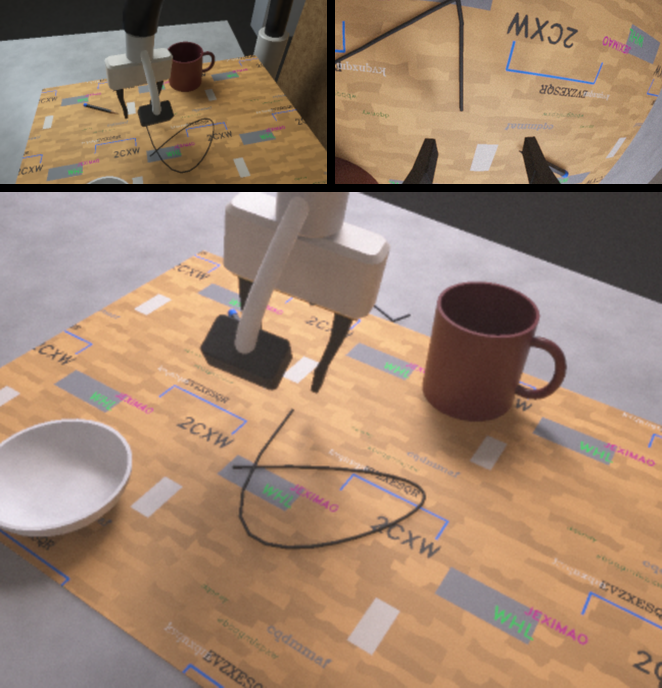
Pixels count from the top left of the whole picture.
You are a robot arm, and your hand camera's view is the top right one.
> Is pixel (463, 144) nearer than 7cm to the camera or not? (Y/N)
N.
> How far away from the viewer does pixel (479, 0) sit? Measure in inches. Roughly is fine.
Around 4in.
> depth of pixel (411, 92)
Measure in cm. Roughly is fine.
Around 13cm.
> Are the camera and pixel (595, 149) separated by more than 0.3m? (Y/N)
N.
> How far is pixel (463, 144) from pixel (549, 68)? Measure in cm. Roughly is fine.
Around 10cm.
